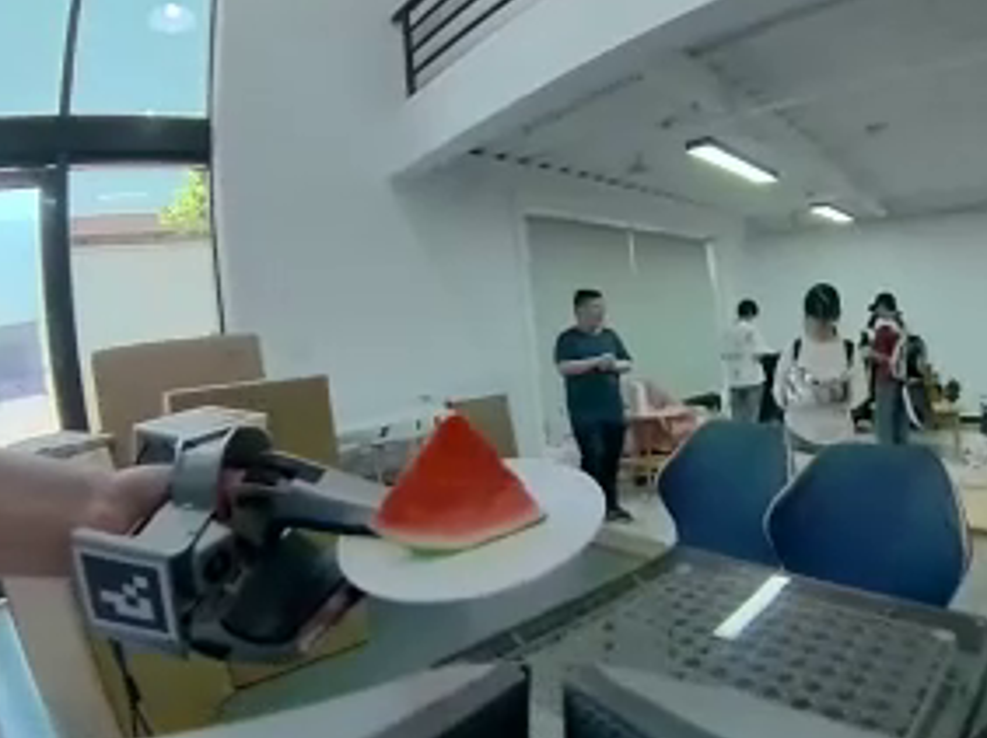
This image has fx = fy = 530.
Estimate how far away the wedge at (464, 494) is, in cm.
28.1
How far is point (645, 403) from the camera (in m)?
4.337
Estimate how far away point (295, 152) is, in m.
3.040
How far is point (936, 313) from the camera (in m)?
5.031
